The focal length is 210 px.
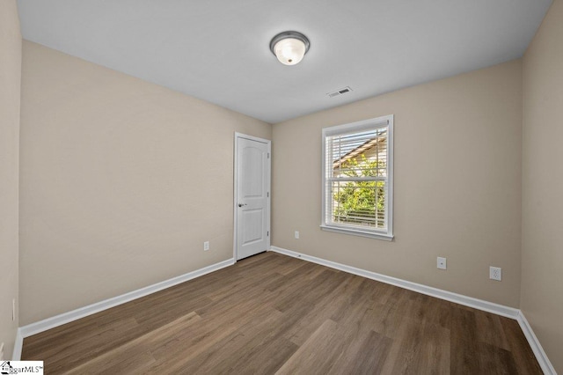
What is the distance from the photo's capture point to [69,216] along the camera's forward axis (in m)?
1.98

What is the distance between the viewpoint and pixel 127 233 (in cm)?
234

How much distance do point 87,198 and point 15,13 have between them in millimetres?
1428

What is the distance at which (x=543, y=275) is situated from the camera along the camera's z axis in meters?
1.56

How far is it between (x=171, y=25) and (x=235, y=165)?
203 cm

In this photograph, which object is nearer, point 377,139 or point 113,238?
point 113,238

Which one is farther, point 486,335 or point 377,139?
point 377,139

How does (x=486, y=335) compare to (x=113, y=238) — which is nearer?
(x=486, y=335)

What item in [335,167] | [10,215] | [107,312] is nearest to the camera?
[10,215]

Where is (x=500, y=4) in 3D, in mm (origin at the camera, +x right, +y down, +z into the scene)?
(1470, -1223, 1438)

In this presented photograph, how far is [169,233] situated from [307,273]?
1.93 meters

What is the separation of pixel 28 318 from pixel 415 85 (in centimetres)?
444

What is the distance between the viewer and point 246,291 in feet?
8.36

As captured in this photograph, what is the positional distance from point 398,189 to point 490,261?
1.09m

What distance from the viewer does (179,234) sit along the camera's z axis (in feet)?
9.15

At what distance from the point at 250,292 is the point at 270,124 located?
294 cm

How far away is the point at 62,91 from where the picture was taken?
76.7 inches

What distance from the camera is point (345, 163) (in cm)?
323

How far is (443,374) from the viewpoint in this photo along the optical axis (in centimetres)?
142

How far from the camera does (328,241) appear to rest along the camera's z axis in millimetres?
3375

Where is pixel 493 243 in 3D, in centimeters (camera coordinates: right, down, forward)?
(210, 55, 213)

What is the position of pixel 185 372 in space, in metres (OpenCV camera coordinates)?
(-0.64, 1.24, 1.44)

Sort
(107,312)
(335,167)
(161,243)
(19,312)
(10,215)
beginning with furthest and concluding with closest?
(335,167) > (161,243) > (107,312) > (19,312) > (10,215)
